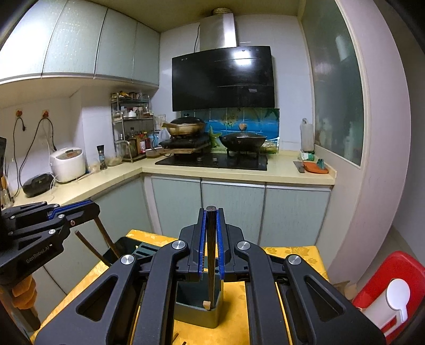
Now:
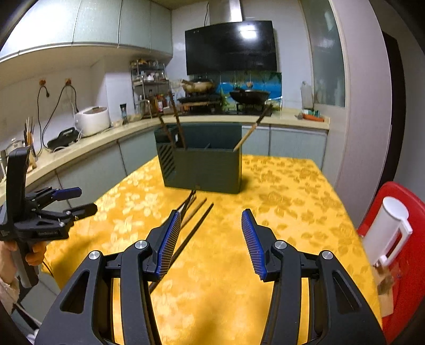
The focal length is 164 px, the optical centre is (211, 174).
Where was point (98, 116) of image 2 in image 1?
[71, 161]
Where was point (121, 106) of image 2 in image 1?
[98, 148]
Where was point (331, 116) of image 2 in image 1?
[339, 169]
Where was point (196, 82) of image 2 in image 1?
[180, 124]
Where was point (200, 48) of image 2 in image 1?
[188, 79]
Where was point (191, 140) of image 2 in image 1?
hidden
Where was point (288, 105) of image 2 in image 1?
[285, 147]
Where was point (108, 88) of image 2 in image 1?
[85, 126]
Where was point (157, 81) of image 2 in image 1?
[140, 117]
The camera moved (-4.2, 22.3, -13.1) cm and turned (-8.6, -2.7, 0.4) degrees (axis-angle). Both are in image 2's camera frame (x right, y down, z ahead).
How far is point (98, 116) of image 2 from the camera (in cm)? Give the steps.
In image 1: (71, 161)
Lens distortion: too large to triangulate
Depth by eye ≈ 89.8 cm
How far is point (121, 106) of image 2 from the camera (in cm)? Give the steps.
In image 1: (98, 148)
Lens distortion: too large to triangulate
Depth by eye ≈ 110.3 cm
